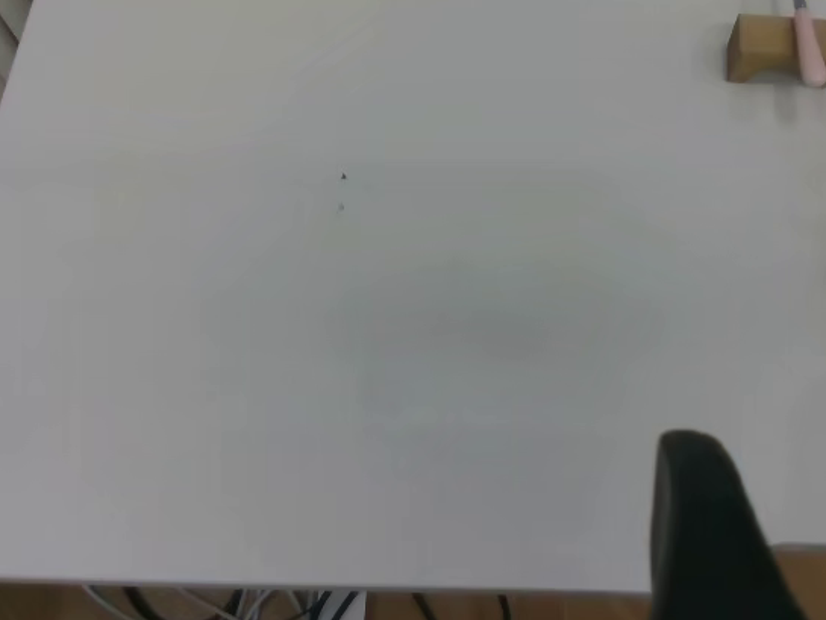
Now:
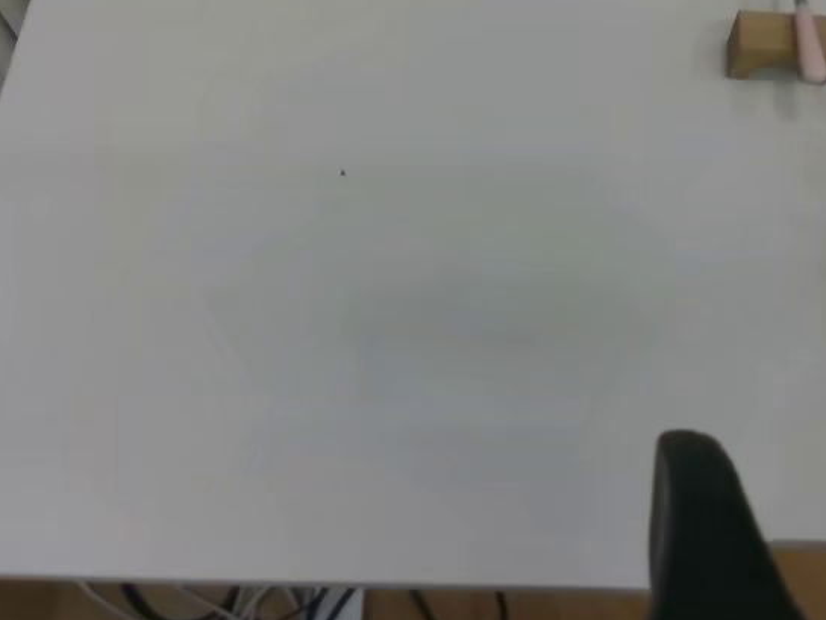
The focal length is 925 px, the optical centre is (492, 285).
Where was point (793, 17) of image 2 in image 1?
[793, 20]
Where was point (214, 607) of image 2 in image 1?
[217, 610]
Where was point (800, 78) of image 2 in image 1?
[800, 81]
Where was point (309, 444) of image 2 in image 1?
[309, 448]
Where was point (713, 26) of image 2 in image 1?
[712, 29]
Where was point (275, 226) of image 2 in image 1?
[275, 230]
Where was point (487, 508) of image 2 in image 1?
[486, 512]
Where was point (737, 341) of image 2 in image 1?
[736, 345]
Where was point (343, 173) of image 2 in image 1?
[344, 176]
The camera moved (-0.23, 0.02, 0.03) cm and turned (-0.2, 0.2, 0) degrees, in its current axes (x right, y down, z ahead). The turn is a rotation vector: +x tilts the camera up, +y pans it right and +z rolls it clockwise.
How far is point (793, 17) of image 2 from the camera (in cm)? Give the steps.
Same point in image 1: (793, 20)
Lens distortion: small
Corrected for the turn = (793, 20) rotated by (0.2, -0.2, 0) degrees = (790, 17)
Shift in x = 790 - 793 = -3 px, too small to triangulate
Estimated depth ≈ 55.5 cm
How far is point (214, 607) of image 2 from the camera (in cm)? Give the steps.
Same point in image 1: (217, 610)
Lens distortion: small
Corrected for the turn = (217, 610) rotated by (0.2, -0.2, 0) degrees = (214, 607)
Shift in x = 214 - 214 = 0 px, too small to triangulate
Estimated depth ≈ 135.7 cm
